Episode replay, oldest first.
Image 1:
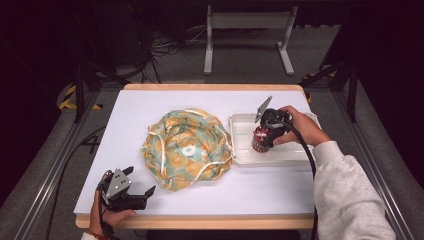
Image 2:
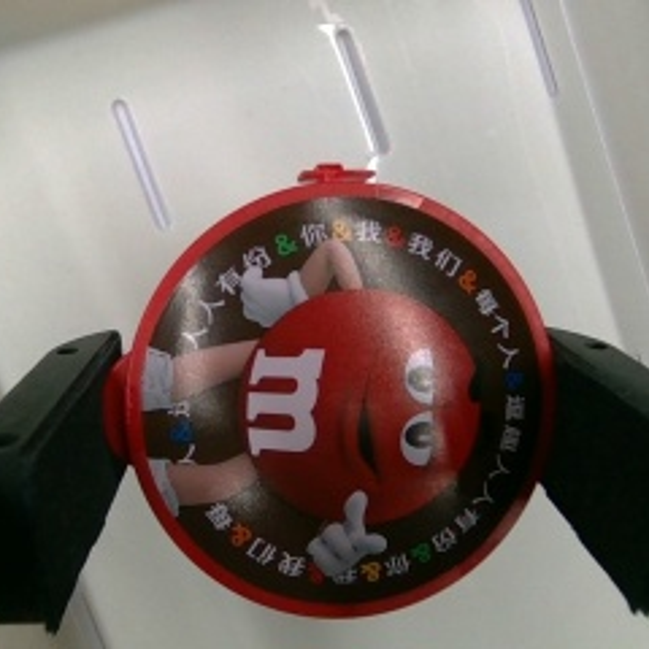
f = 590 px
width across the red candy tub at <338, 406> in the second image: 57mm
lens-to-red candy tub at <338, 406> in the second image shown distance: 75mm
